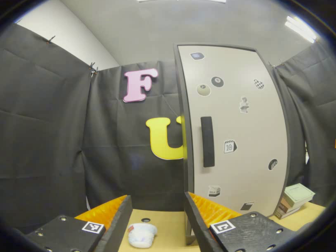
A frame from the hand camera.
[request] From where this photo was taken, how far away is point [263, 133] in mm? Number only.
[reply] 350
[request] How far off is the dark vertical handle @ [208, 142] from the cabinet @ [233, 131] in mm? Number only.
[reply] 94
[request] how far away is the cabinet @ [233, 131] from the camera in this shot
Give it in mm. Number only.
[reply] 364
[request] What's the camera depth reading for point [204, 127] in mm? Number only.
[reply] 355
